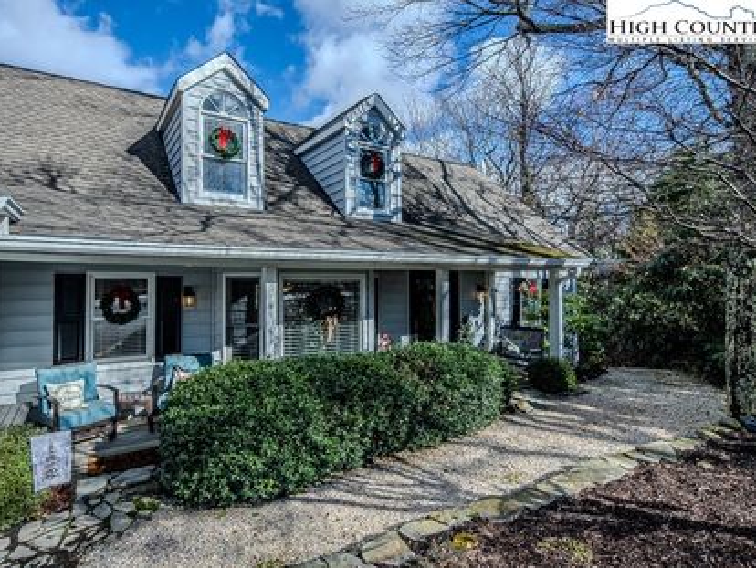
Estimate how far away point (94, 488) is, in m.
5.105
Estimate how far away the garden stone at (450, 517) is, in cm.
425.8
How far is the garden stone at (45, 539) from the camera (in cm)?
410.7
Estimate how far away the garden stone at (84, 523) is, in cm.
440.2
